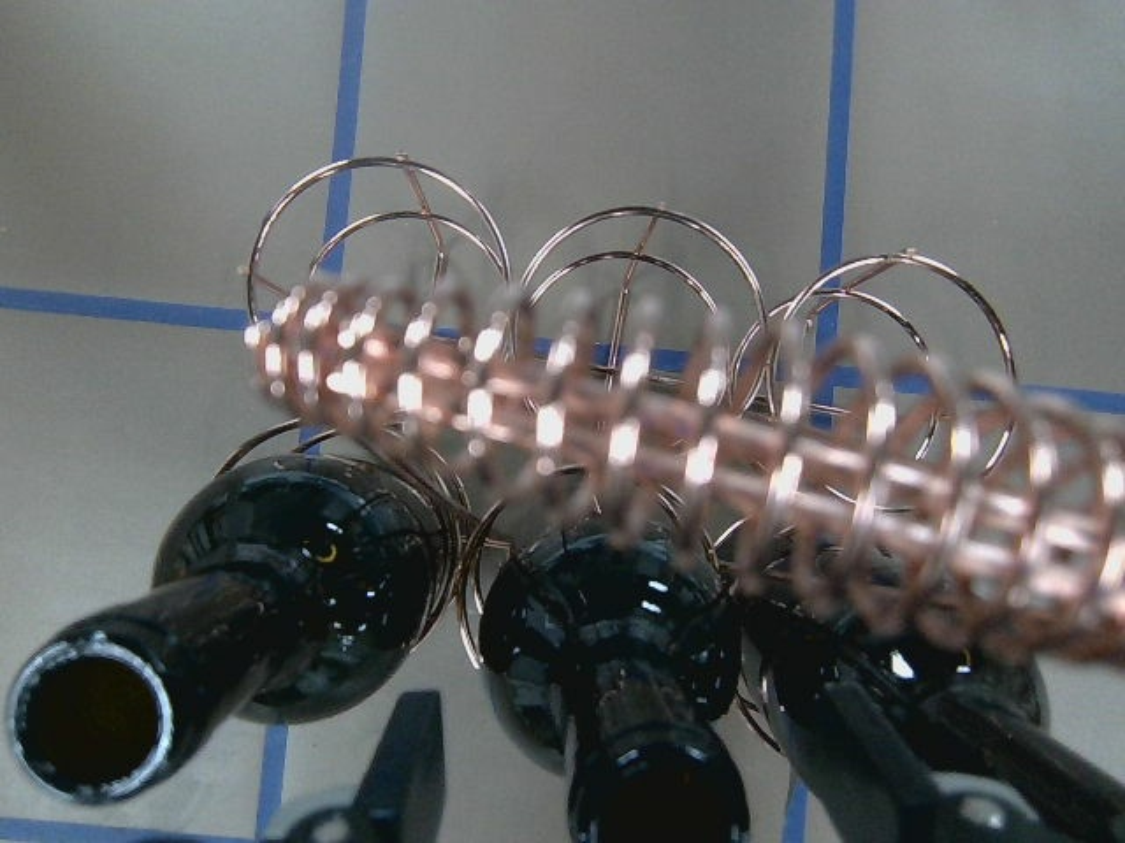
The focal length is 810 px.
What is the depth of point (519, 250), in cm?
38.1
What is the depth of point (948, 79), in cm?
39.3
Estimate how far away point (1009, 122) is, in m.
0.392
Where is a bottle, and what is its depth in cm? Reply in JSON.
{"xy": [607, 641], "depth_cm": 18.5}
